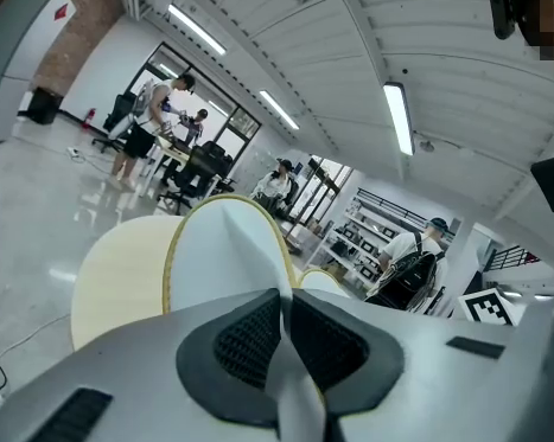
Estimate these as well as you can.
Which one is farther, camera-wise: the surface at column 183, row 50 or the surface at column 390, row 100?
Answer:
The surface at column 183, row 50
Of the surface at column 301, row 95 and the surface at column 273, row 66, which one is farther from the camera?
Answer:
The surface at column 301, row 95
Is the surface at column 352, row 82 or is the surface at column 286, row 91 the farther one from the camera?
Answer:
The surface at column 286, row 91
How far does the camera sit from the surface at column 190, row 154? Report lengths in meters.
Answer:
Around 2.23 meters
